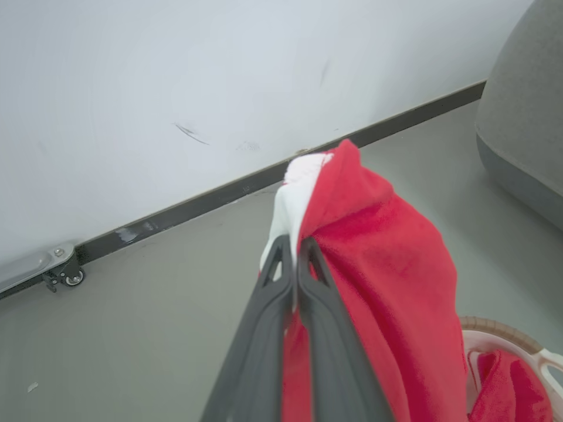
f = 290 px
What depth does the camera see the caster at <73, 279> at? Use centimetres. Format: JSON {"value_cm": 55.8}
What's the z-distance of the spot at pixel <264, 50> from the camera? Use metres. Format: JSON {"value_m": 0.461}
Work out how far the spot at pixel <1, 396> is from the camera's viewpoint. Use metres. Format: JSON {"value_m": 0.451}
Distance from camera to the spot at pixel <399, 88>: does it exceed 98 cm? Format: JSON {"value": false}
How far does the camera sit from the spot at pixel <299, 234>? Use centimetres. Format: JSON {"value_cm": 9.6}
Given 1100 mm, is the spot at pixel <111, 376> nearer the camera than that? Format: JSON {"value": true}
